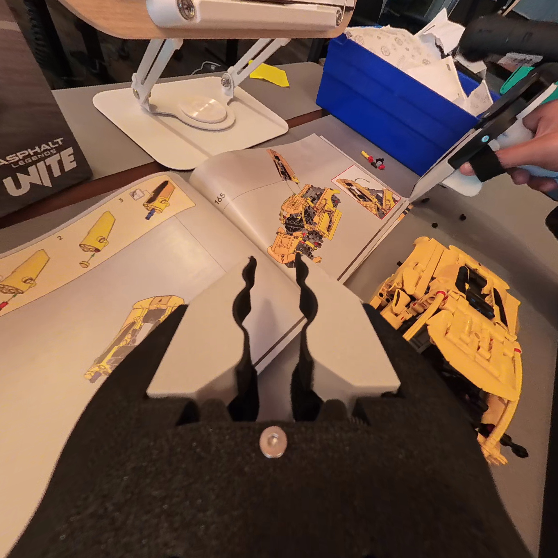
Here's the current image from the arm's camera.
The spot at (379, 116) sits 16 inches from the camera.
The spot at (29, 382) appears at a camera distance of 6 inches.
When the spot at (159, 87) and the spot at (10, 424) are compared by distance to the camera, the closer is the spot at (10, 424).
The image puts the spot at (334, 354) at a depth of 3 inches.
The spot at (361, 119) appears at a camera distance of 16 inches.
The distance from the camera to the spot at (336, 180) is 13 inches.
